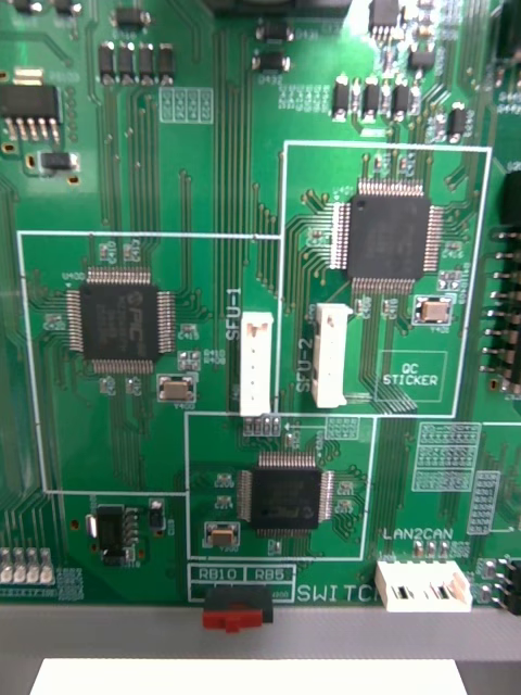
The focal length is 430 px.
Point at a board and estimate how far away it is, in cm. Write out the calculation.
Location: (225, 305)
Endpoints: (260, 9), (260, 589)
Size in the image = 589 - 9 = 580 px
True size ~ 7.7 cm
Depth = focal length * true size / size in the image = 430 * 7.7 / 580 = 5.7 cm
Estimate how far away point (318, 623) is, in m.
0.067
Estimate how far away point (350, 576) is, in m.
0.065
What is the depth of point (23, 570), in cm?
6.4
